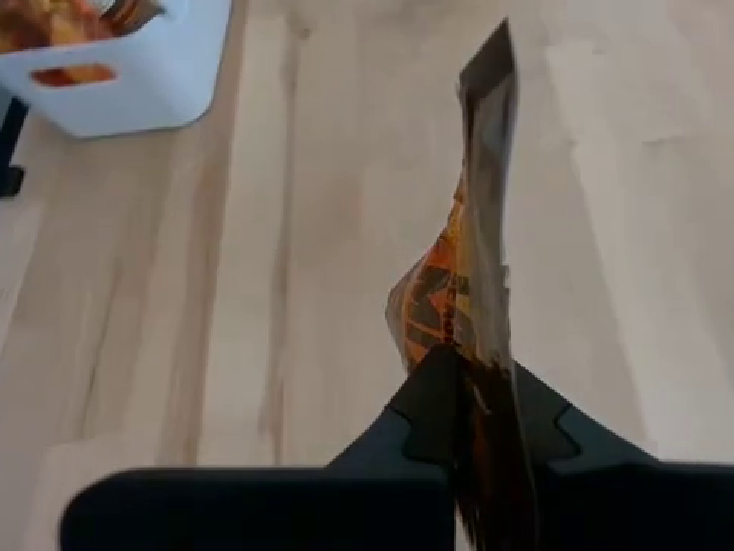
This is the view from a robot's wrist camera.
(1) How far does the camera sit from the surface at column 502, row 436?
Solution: Depth: 7.6 centimetres.
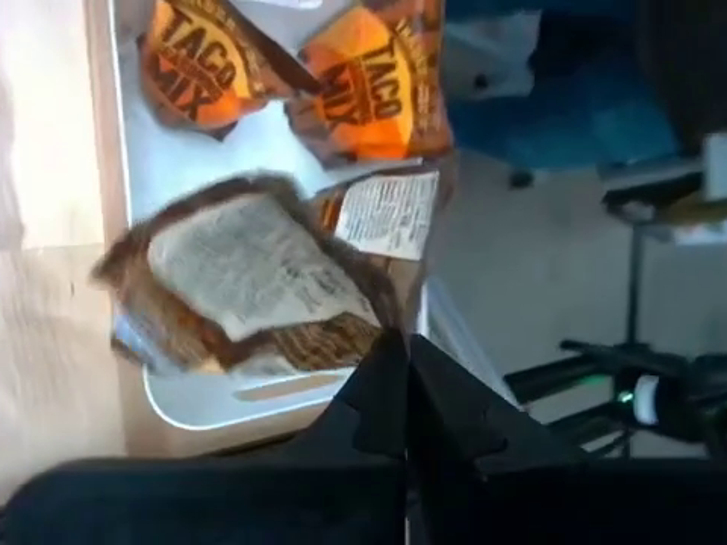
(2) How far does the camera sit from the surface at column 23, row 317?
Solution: Depth: 23.3 centimetres.
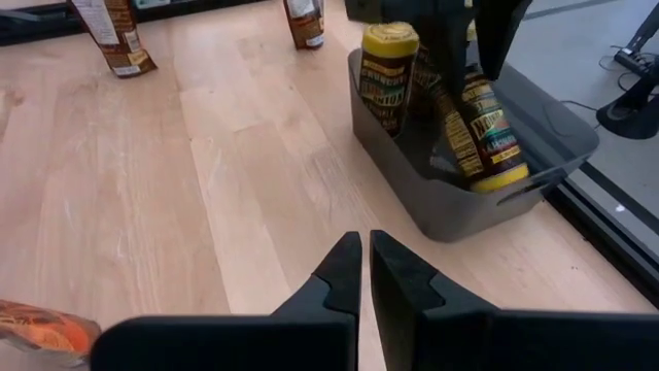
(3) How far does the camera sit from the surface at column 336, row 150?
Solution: Depth: 35.5 centimetres.
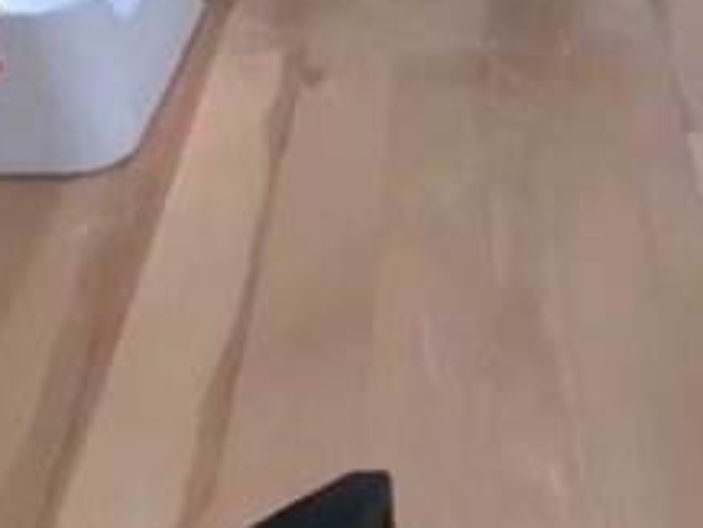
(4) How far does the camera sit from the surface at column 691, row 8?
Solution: Depth: 57.7 centimetres.
